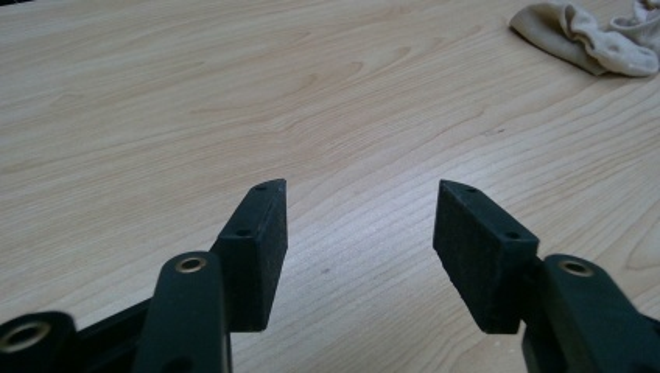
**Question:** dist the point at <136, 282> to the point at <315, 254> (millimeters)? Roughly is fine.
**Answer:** 91 millimetres

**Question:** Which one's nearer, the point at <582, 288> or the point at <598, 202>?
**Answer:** The point at <582, 288>

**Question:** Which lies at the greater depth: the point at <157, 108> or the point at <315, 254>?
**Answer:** The point at <157, 108>

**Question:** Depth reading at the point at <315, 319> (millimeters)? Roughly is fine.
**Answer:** 160 millimetres

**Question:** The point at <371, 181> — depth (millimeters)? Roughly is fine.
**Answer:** 209 millimetres

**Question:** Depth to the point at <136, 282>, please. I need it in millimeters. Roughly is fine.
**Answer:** 169 millimetres

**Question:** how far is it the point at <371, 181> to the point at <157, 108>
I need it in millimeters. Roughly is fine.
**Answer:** 164 millimetres

